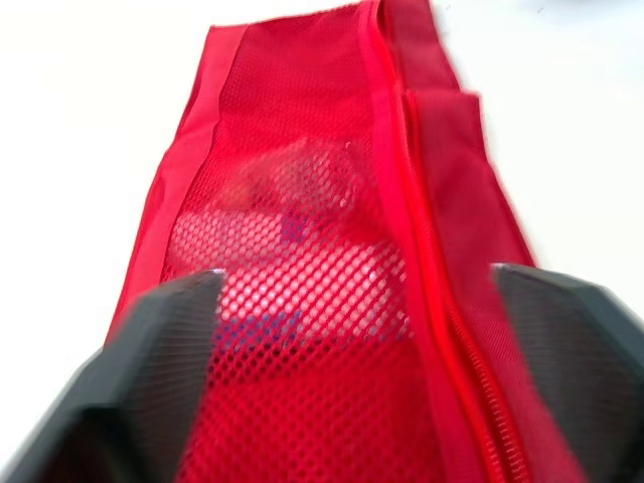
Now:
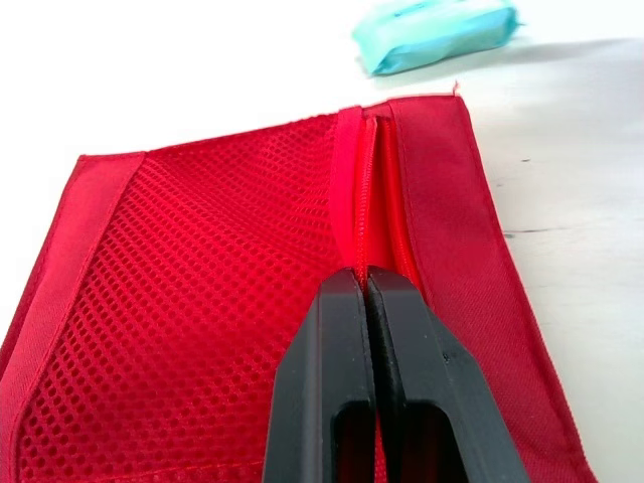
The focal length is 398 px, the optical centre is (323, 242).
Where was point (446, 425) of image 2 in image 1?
on the gripper
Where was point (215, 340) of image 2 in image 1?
[285, 60]
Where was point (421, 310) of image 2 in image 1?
on the gripper
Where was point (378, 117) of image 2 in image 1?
out of view
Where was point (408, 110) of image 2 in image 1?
out of view
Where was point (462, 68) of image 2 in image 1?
out of view
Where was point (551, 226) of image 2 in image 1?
[455, 25]
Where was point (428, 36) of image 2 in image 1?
out of view
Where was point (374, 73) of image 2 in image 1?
out of view
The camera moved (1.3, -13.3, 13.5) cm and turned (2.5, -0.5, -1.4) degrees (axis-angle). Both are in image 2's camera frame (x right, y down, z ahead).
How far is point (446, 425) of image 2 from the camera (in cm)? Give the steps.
Match in image 1: it moves with the camera, so can't triangulate
Depth by eye ≈ 5.6 cm
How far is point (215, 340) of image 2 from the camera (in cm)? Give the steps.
Match in image 1: (285, 60)
Lens distortion: small
Without the rotation = (285, 60) rotated by (-2.5, 0.5, 1.4) degrees = (293, 80)
Parallax in y = 80 − 340 = -260 px
Pixels from centre = 80 − 242 = -162 px
Depth = (focal length × move down − pixels from centre × move ahead) ÷ parallax = (398 × (-13.3) − (-162) × 13.5) ÷ (-260) = (-5293.4 − (-2187)) ÷ (-260) = -3106.4 ÷ (-260) = 11.9 cm
